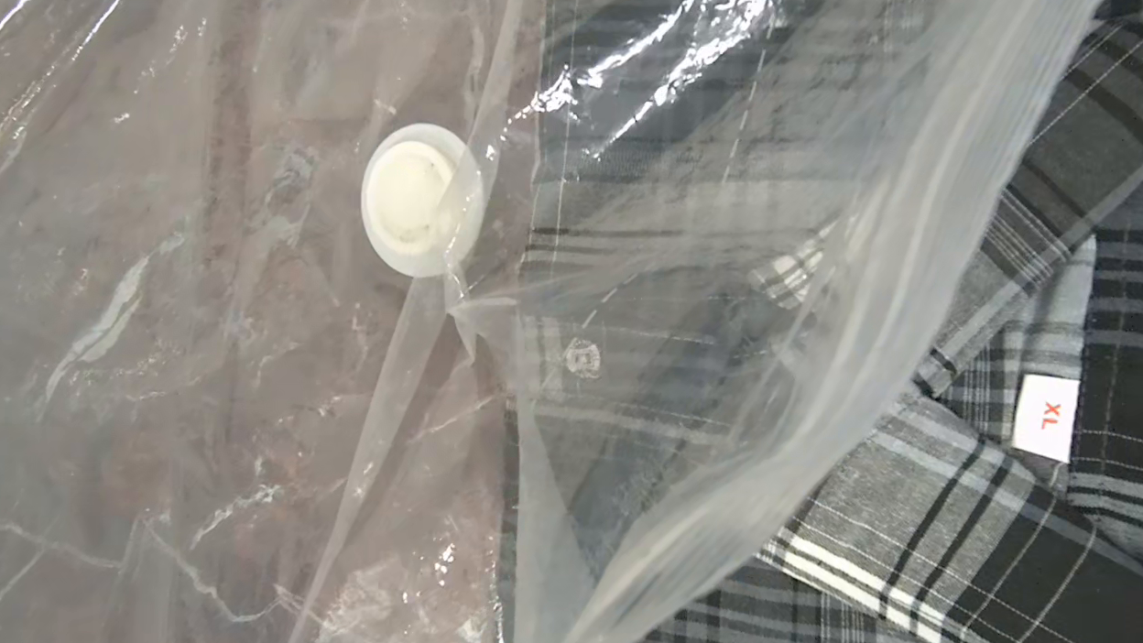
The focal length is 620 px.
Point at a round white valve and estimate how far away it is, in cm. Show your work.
Pixel: (419, 218)
Opposite edges: (389, 136), (447, 252)
Size in the image = √((447 − 389)² + (252 − 136)²) = 130 px
True size ≈ 5.2 cm
Distance = focal length × true size ÷ size in the image = 620 × 5.2 ÷ 130 = 24.8 cm
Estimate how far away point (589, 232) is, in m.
0.20
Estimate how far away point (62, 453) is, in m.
0.30
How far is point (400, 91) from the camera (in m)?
0.26
